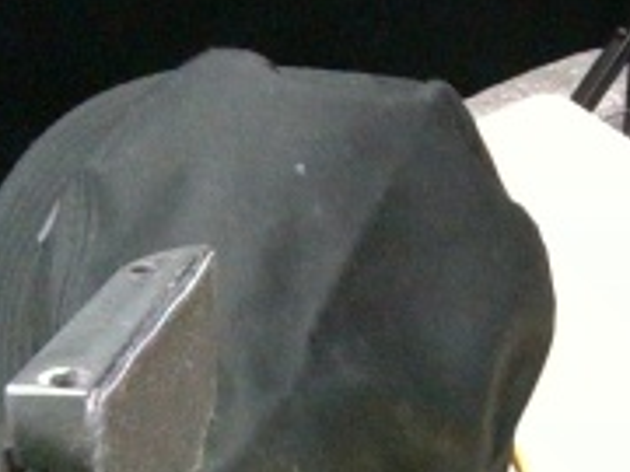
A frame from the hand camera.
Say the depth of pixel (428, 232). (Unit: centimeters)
22.3 centimetres
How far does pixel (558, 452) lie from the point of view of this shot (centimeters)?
39.6 centimetres
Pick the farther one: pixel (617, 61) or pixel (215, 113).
Pixel (617, 61)
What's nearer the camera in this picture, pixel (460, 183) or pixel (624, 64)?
Pixel (460, 183)
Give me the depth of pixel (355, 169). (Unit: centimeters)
21.5 centimetres
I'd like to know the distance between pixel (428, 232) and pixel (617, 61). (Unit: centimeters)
131.5 centimetres
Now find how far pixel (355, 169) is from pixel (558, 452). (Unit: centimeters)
25.4 centimetres
